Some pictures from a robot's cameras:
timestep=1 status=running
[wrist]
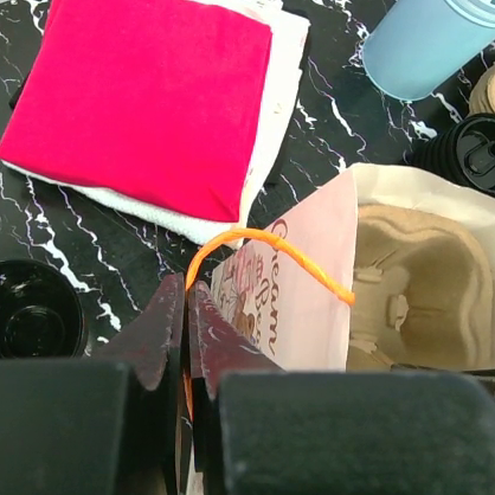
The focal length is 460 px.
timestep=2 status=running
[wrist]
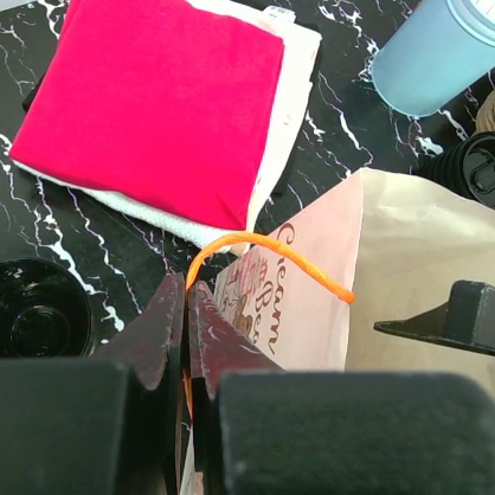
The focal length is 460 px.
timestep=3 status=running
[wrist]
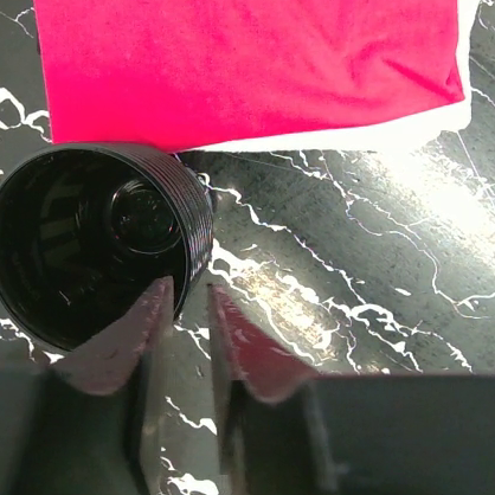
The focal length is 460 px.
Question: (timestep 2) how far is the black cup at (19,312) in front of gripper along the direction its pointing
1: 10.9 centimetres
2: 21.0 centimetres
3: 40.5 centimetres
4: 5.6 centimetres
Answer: 1: 10.9 centimetres

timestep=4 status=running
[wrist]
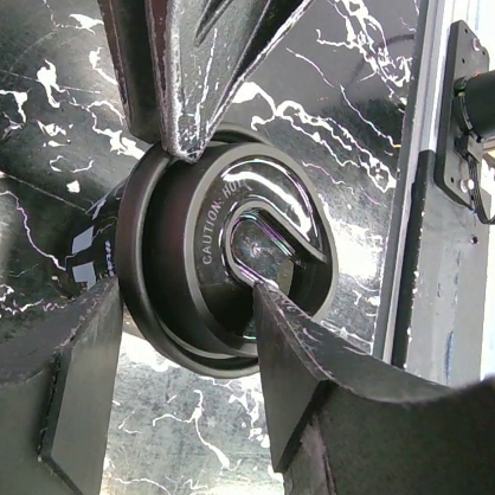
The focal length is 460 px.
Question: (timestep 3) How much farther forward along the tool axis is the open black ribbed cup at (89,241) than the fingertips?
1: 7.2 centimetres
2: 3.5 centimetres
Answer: 1: 7.2 centimetres

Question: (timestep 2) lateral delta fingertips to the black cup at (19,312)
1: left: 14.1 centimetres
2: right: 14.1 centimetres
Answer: 1: left: 14.1 centimetres

